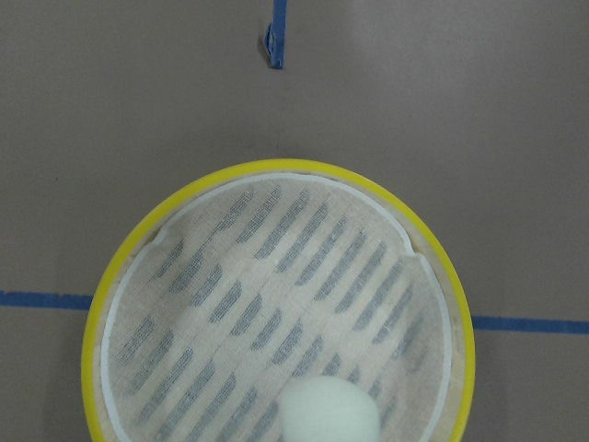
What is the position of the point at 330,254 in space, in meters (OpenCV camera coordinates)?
(0.024, 0.020, 0.282)

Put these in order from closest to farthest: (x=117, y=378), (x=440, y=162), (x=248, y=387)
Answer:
1. (x=117, y=378)
2. (x=248, y=387)
3. (x=440, y=162)

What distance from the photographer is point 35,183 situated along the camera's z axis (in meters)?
0.290

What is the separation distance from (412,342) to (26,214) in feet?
0.891

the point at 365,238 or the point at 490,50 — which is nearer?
the point at 365,238

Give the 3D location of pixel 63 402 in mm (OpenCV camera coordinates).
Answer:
(-151, 117, 278)

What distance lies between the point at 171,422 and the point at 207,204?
0.438 ft

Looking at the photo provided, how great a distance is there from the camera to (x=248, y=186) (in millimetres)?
268

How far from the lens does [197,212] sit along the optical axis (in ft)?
0.876

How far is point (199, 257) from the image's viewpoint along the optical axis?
0.888 ft

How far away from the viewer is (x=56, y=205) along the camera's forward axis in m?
0.291

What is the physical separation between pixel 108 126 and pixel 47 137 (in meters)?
0.041

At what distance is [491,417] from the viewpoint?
313 millimetres

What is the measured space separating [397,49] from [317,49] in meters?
0.063

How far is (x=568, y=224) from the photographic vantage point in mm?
337

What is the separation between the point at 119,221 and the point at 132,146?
53 millimetres

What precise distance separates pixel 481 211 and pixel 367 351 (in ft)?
0.468

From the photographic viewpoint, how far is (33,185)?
0.952ft

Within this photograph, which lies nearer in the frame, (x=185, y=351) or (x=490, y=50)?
(x=185, y=351)

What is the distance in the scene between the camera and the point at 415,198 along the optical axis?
1.060ft

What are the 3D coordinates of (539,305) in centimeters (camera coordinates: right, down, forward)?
(18.7, 6.2, 32.7)

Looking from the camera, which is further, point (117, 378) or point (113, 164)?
point (113, 164)

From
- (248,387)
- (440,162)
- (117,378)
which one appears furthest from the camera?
(440,162)
